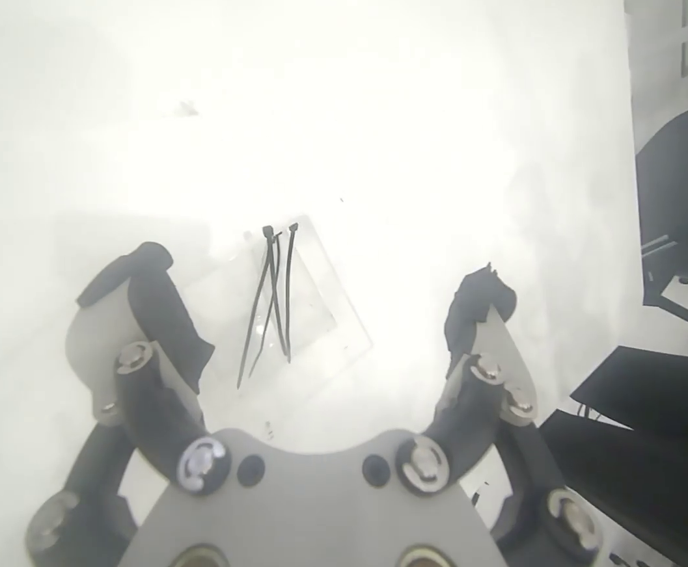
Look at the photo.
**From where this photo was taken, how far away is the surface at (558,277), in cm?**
34.9cm

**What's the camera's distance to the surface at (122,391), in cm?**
6.3cm

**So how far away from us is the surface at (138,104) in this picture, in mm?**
138mm

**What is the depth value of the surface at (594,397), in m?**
0.727m

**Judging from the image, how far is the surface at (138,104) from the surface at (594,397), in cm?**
95.6cm

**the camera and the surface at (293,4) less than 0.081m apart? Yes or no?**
No

